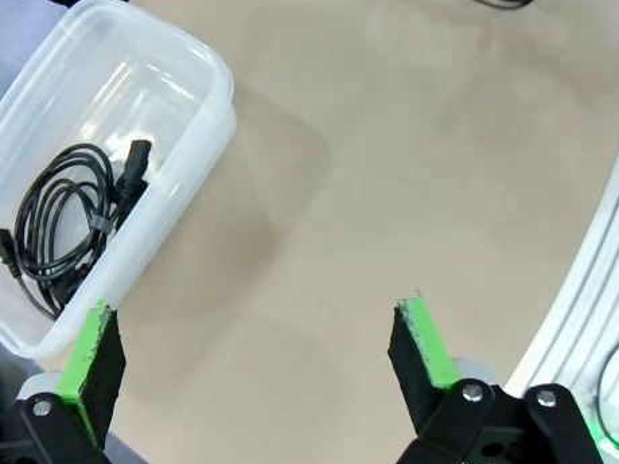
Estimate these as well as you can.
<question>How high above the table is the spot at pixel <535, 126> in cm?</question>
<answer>0</answer>
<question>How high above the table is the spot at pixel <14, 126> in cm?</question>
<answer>9</answer>
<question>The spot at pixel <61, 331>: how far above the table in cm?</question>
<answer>11</answer>
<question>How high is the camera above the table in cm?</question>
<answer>47</answer>
